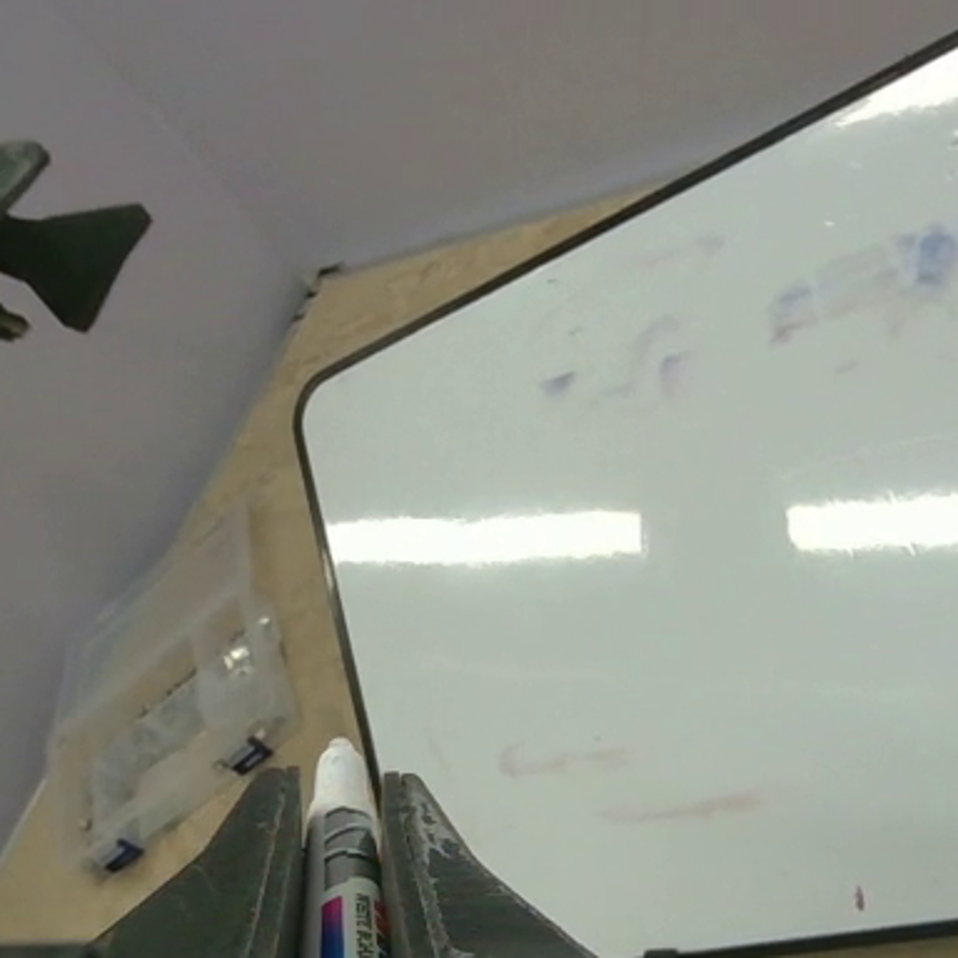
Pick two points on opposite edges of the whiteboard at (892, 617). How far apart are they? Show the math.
True span ≈ 29.1 cm
Edges: (836, 110), (927, 925)
Span in pixels = sqrt((927 - 836)^2 + (925 - 110)^2) = 820 px
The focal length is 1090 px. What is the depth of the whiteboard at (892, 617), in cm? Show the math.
Depth = focal length * true span / span in pixels = 1090 * 29.1 / 820 = 38.7 cm
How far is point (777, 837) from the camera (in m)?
0.400
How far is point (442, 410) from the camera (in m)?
0.487
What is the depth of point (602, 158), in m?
0.814
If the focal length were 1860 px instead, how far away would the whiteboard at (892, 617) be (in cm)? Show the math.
Depth = focal length * true span / span in pixels = 1860 * 29.1 / 820 = 66.0 cm
